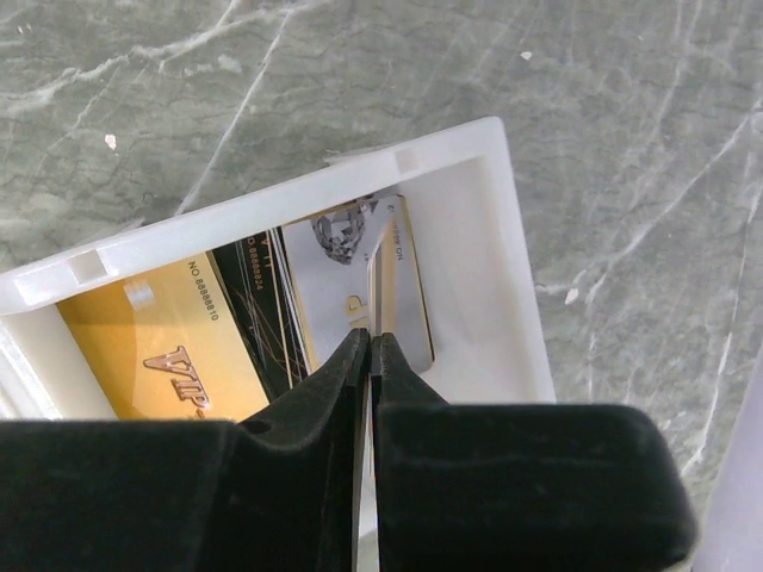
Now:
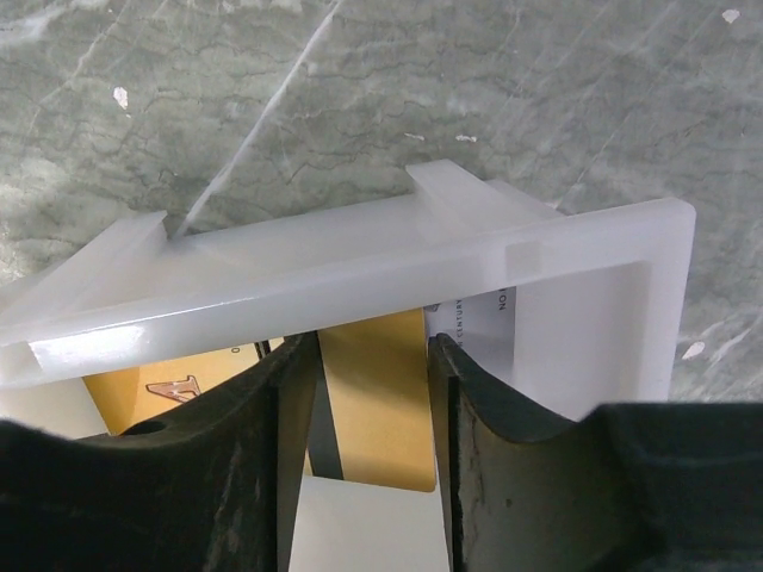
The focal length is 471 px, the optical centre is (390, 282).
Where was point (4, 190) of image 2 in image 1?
[14, 222]
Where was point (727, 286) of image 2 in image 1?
[580, 241]
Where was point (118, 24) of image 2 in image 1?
[108, 89]
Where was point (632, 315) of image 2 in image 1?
[492, 217]
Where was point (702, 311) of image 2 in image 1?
[568, 263]
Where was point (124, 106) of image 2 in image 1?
[113, 147]
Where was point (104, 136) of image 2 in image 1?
[97, 171]
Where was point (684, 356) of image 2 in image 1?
[566, 302]
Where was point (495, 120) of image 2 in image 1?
[388, 135]
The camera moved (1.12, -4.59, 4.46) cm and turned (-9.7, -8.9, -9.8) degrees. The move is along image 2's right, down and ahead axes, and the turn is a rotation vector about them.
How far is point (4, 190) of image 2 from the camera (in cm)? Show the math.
Same point in image 1: (14, 222)
Lens distortion: small
Without the rotation = (14, 222) rotated by (9.7, 8.9, 9.8) degrees = (128, 95)
Shift in x = 128 - 4 = 124 px
Pixels from centre = 128 - 390 = -262 px
Depth = (focal length * move right - pixels from centre * move ahead) / shift = (471 * 1.12 - (-262) * 4.46) / 124 = (527.52 - (-1168.52)) / 124 = 1696.04 / 124 = 13.7 cm
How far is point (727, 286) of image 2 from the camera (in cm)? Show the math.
Same point in image 1: (580, 241)
Lens distortion: small
Without the rotation = (580, 241) rotated by (9.7, 8.9, 9.8) degrees = (690, 196)
Shift in y = 196 - 286 = -90 px
Pixels from centre = 196 - 282 = -86 px
Depth = (focal length * move down - pixels from centre * move ahead) / shift = (471 * (-4.59) - (-86) * 4.46) / (-90) = (-2161.89 - (-383.56)) / (-90) = -1778.33 / (-90) = 19.8 cm
